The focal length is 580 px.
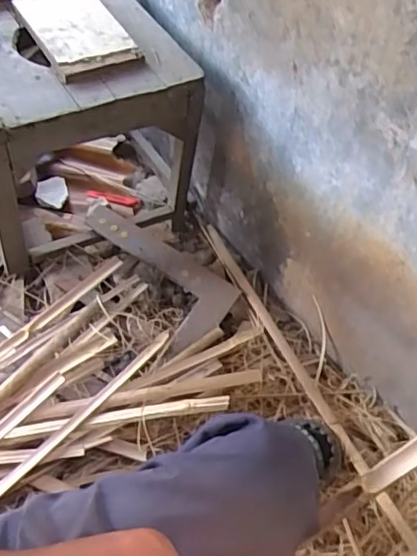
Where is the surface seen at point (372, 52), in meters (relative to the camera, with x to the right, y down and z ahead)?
(0.223, -0.309, 0.799)

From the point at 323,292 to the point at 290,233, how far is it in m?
0.133

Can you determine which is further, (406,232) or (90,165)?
(90,165)

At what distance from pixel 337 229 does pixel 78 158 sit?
0.744 m

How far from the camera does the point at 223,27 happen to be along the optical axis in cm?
105.4

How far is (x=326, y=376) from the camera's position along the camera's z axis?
3.823 feet

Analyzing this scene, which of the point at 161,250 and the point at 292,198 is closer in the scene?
the point at 292,198

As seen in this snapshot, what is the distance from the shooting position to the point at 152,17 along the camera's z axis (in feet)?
3.855

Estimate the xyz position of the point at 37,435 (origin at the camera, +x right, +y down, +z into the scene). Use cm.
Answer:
(-28.8, 26.5, 97.6)

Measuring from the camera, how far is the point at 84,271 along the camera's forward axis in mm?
1253

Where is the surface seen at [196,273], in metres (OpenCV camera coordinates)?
(-0.027, -0.010, 1.245)

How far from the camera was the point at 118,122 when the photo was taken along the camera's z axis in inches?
40.09

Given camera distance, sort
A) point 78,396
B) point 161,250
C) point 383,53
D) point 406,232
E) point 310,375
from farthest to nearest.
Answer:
point 161,250 → point 310,375 → point 78,396 → point 406,232 → point 383,53

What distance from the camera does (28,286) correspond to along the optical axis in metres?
1.234

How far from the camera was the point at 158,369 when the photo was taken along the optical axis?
1123 mm

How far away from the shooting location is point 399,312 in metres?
0.967

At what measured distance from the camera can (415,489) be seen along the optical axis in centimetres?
100.6

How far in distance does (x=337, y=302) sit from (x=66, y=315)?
0.528 m

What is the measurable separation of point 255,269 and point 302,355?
0.728ft

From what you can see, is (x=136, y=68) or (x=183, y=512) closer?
(x=183, y=512)

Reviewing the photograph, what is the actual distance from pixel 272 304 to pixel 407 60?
0.637 metres

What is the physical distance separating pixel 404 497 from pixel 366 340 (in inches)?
10.71

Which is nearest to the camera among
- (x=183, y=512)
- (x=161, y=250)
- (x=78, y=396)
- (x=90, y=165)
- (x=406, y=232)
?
(x=183, y=512)
